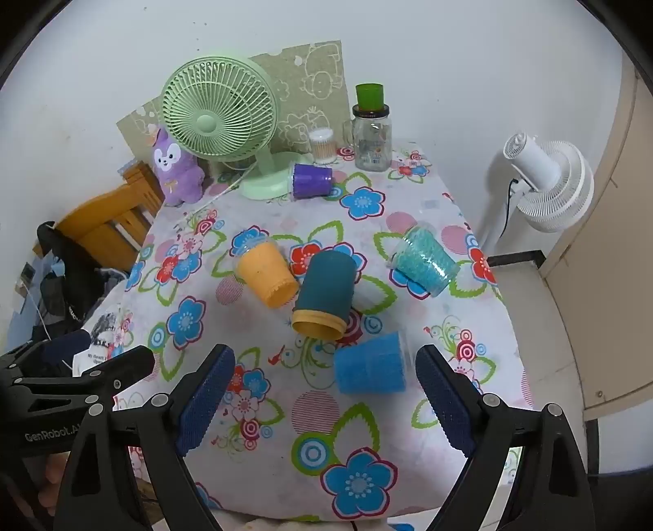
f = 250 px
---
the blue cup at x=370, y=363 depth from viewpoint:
235 mm
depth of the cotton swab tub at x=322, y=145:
503 mm
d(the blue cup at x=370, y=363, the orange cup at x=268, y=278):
169 mm
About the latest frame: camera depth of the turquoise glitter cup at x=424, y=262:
295 mm
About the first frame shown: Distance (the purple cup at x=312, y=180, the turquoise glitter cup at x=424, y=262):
256 mm
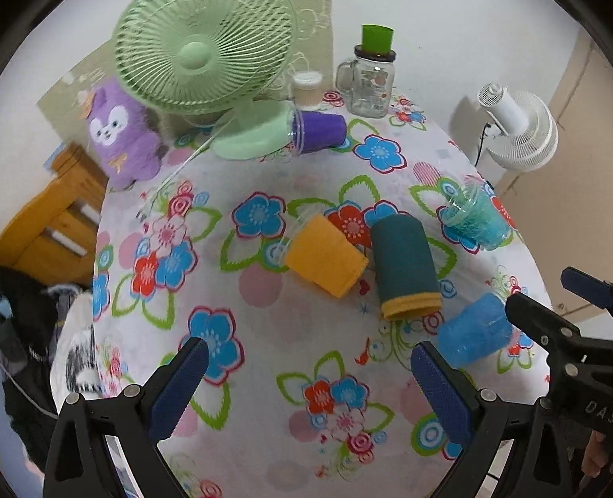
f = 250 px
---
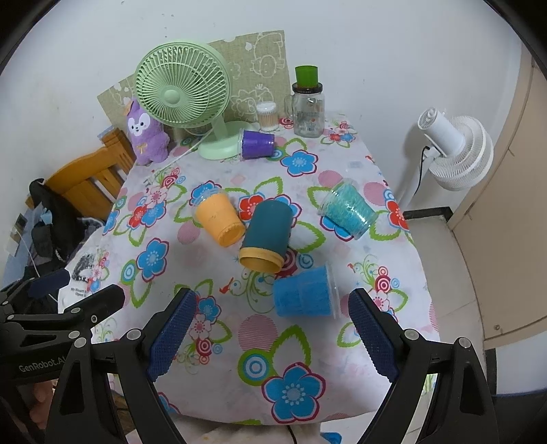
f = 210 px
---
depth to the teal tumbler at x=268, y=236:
301 mm
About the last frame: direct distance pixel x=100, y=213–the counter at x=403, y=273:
1202 mm
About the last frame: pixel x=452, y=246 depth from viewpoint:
983 mm
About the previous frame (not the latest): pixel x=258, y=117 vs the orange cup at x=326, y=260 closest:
The orange cup at x=326, y=260
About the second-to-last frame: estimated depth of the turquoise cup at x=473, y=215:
249 mm
